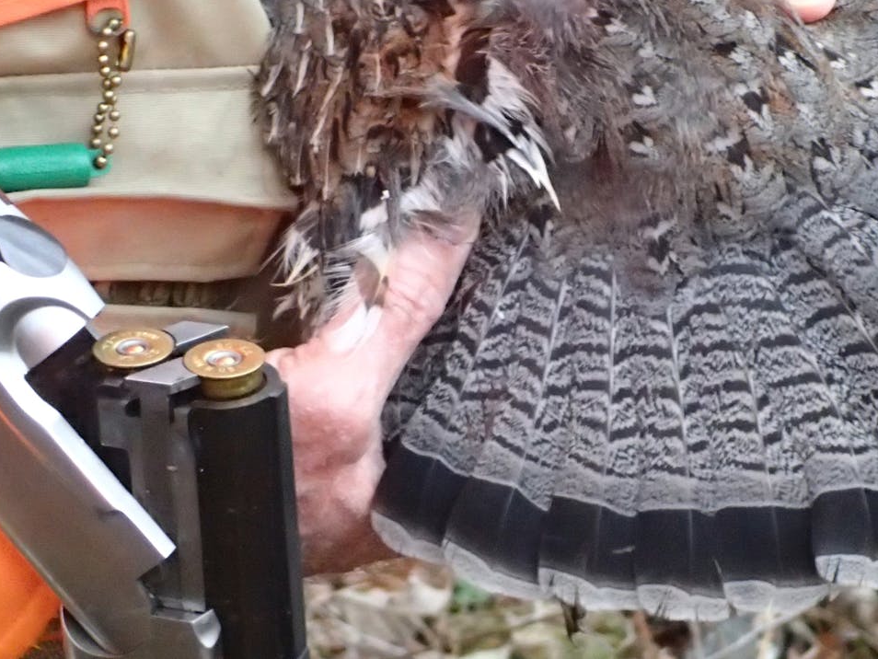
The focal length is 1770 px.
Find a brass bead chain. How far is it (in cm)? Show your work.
Location: (110, 84)
Opposite edges: (101, 167), (118, 13)
Span in pixels = √((118 - 101)² + (167 - 13)²) = 155 px
True span ≈ 4.6 cm
Distance from the camera = focal length · true span / span in pixels = 1770 · 4.6 / 155 = 52.5 cm
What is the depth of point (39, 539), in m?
0.46
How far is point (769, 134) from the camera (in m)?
0.57
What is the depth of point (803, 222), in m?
0.58
